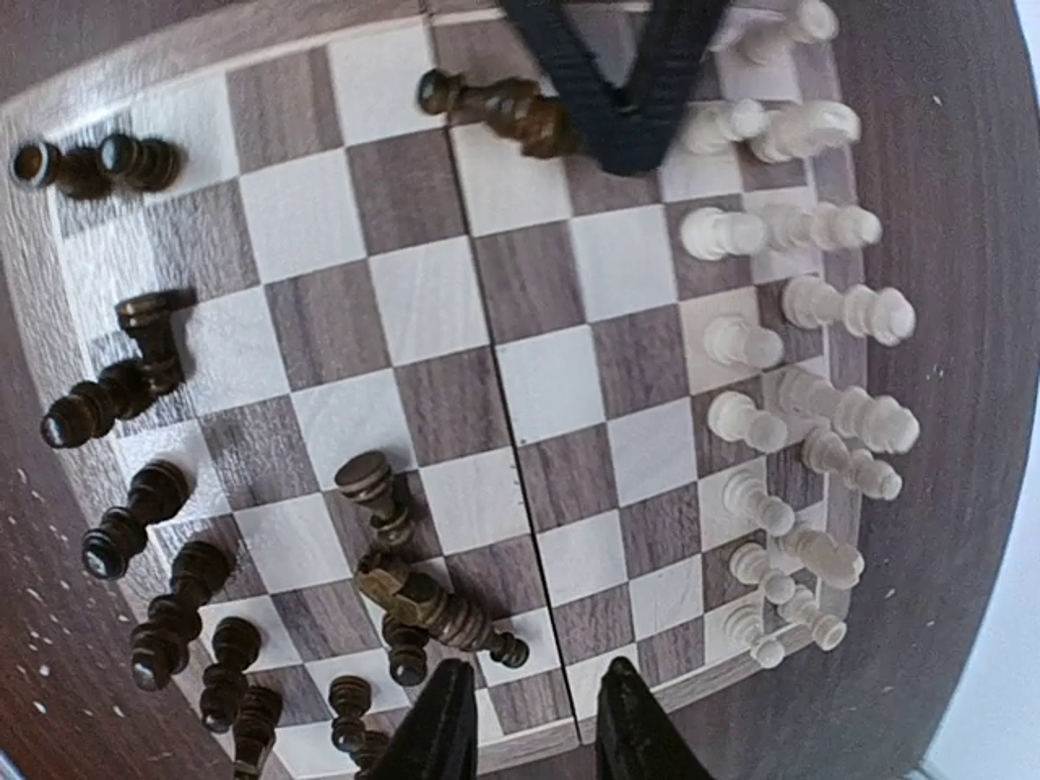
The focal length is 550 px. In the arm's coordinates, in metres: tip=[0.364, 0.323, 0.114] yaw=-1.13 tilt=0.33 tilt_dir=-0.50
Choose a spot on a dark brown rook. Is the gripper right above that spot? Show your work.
Dark brown rook: pixel (160, 641)
Going straight down, the gripper lands at: (469, 515)
Gap right in the picture: about -0.086 m
Gap up in the picture: about -0.008 m
Picture right, in the arm's axes = (cos(yaw), sin(yaw)) = (cos(-1.13), sin(-1.13)) = (0.427, -0.904)
Picture up, in the arm's axes = (-sin(yaw), cos(yaw)) = (0.904, 0.427)
Move = gap right * picture right + gap up * picture up = -0.086 * (0.427, -0.904) + (-0.008) * (0.904, 0.427) = (-0.044, 0.074) m
Goal = tip + move = (0.364, 0.323) + (-0.044, 0.074) = (0.320, 0.397) m
Distance to move = sqrt((-0.044)^2 + 0.074^2) = 0.086 m
Lined up (within 0.02 m)? 0.086 >= 0.02, so no
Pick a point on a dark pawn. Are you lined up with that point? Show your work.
Dark pawn: pixel (160, 488)
Going straight down, the gripper lands at: (469, 515)
Gap right in the picture: about -0.089 m
Gap up in the picture: about 0.020 m
Picture right, in the arm's axes = (cos(yaw), sin(yaw)) = (cos(-1.13), sin(-1.13)) = (0.427, -0.904)
Picture up, in the arm's axes = (-sin(yaw), cos(yaw)) = (0.904, 0.427)
Move = gap right * picture right + gap up * picture up = -0.089 * (0.427, -0.904) + 0.020 * (0.904, 0.427) = (-0.020, 0.089) m
Goal = tip + move = (0.364, 0.323) + (-0.020, 0.089) = (0.344, 0.412) m
Distance to move = sqrt((-0.020)^2 + 0.089^2) = 0.091 m
Lined up (within 0.02 m)? 0.091 >= 0.02, so no
